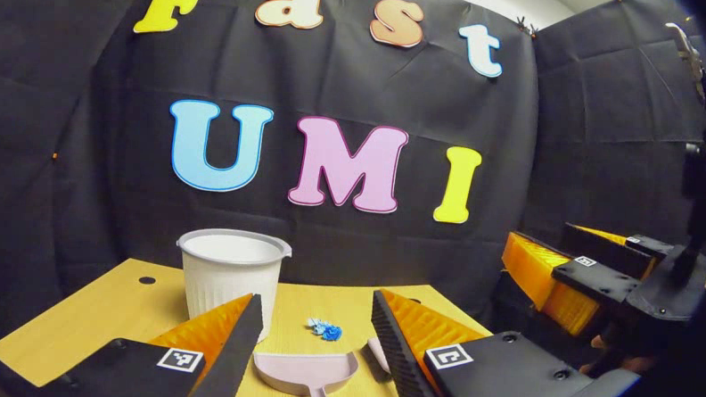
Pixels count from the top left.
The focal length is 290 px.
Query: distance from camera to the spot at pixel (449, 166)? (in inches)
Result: Depth: 35.2 in.
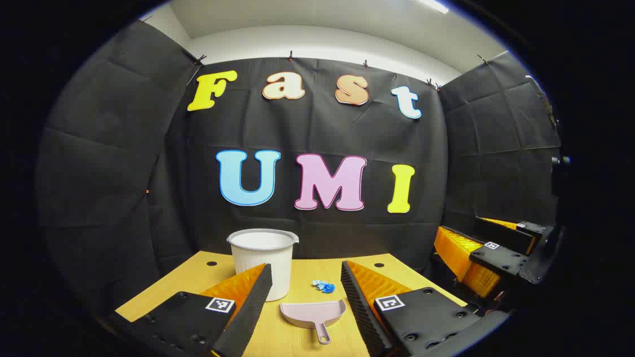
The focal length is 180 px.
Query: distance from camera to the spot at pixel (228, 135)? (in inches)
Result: Depth: 31.0 in.
